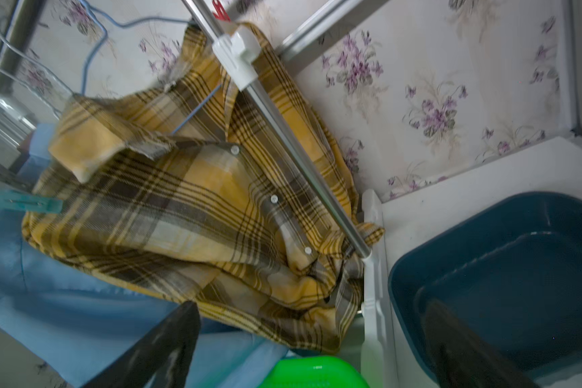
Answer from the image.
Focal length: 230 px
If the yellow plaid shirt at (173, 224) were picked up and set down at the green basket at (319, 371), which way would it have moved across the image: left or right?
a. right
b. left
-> a
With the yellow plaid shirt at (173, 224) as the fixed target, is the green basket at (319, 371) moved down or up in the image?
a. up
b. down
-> a
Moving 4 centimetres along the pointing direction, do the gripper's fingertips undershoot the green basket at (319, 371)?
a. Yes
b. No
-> a
